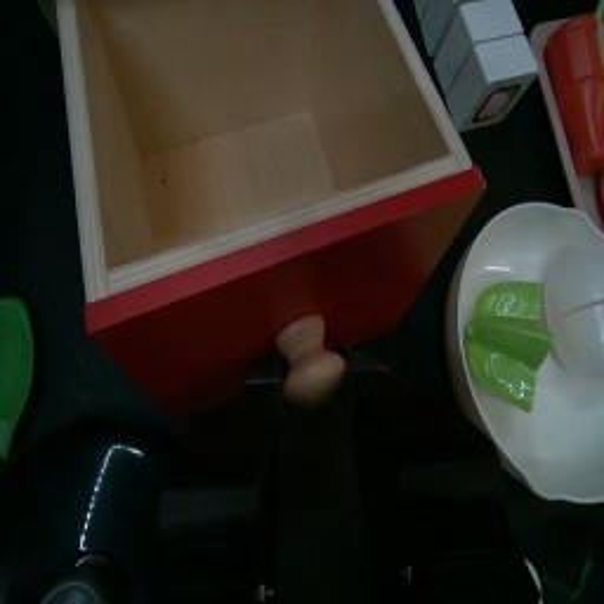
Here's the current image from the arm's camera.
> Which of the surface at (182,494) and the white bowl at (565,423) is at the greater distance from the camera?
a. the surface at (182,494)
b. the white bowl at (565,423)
b. the white bowl at (565,423)
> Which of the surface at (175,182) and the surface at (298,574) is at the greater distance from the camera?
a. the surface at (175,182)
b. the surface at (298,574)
a. the surface at (175,182)
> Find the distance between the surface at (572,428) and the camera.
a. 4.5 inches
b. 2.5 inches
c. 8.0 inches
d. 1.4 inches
c. 8.0 inches
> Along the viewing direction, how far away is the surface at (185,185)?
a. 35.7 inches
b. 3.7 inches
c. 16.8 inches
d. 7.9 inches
d. 7.9 inches
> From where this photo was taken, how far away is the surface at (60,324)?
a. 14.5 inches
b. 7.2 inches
b. 7.2 inches
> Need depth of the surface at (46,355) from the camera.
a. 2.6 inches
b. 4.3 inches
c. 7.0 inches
c. 7.0 inches
